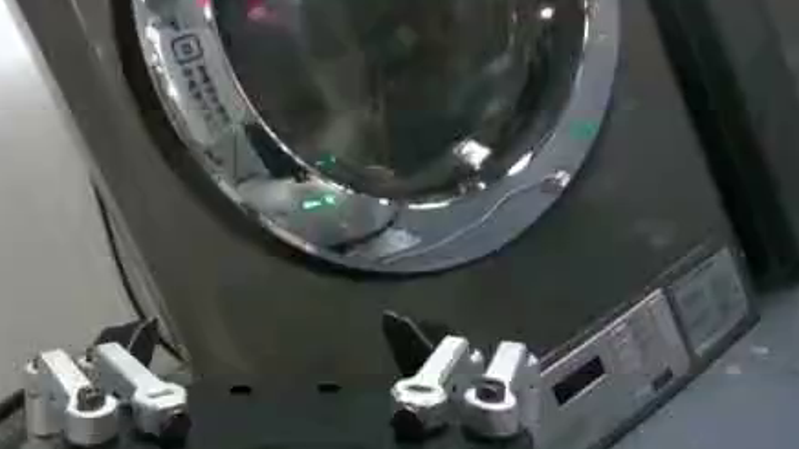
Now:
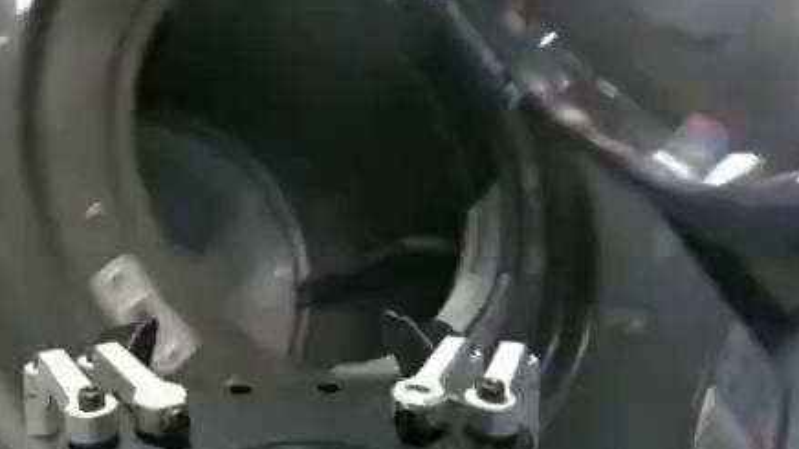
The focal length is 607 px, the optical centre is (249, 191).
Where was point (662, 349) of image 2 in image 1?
[628, 245]
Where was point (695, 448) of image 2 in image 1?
[616, 326]
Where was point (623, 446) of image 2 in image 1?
[543, 302]
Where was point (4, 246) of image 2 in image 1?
[90, 29]
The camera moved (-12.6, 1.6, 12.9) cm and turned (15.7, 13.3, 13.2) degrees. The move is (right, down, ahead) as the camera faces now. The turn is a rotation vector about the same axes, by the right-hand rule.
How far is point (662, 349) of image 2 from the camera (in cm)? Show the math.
Same point in image 1: (628, 245)
Lens distortion: small
With the camera's turn undone = (628, 245) rotated by (-15.7, -13.3, -13.2) degrees = (486, 335)
Parallax in x = 486 − 662 = -176 px
Pixels from centre = 486 − 249 = 237 px
Depth = (focal length × move right − pixels from centre × move ahead) ÷ parallax = (607 × (-12.6) − 237 × 12.9) ÷ (-176) = (-7648.2 − 3057.3) ÷ (-176) = -10705.5 ÷ (-176) = 60.8 cm
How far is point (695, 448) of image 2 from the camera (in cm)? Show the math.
Same point in image 1: (616, 326)
Lens distortion: small
With the camera's turn undone = (616, 326) rotated by (-15.7, -13.3, -13.2) degrees = (504, 416)
Parallax in x = 504 − 695 = -191 px
Pixels from centre = 504 − 249 = 255 px
Depth = (focal length × move right − pixels from centre × move ahead) ÷ parallax = (607 × (-12.6) − 255 × 12.9) ÷ (-191) = (-7648.2 − 3289.5) ÷ (-191) = -10937.7 ÷ (-191) = 57.3 cm
